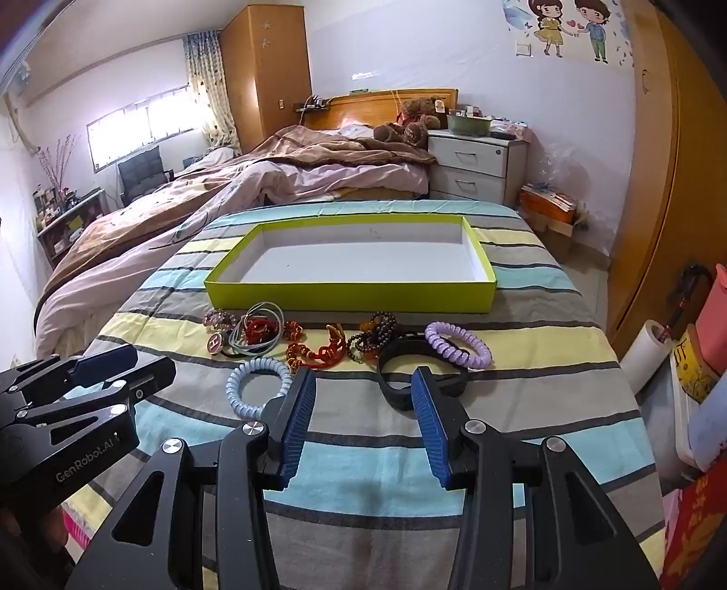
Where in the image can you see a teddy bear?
[411, 120]

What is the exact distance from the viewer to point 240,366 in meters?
0.203

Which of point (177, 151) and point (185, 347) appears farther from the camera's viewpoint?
point (177, 151)

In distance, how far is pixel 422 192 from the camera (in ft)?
4.017

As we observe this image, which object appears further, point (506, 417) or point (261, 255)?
point (261, 255)

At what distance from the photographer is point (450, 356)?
0.179 metres

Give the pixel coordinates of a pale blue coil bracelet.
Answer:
(260, 386)

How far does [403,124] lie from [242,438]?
1.659 meters

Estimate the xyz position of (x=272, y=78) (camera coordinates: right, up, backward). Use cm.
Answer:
(-76.3, 195.4, -173.8)

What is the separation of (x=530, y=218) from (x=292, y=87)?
223.6 cm

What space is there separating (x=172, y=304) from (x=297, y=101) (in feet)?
8.359

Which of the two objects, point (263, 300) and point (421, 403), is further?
point (263, 300)

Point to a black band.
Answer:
[409, 377]

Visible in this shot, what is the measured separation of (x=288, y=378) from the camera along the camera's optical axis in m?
0.197

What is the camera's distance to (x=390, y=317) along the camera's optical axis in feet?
0.717

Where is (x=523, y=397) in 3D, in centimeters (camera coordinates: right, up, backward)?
(11.4, -6.6, -16.6)

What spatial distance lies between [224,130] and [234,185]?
7.455 ft

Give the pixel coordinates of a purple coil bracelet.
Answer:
(459, 345)

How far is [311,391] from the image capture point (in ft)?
0.361

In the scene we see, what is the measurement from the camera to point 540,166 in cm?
114.9

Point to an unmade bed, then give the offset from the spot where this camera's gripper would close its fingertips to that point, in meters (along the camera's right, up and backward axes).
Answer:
(236, 191), offset (-0.359, 0.363, -0.574)

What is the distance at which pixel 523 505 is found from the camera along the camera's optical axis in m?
0.107

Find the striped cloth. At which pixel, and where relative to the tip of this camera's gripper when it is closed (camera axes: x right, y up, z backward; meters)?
[364,454], offset (0.001, -0.052, -0.020)
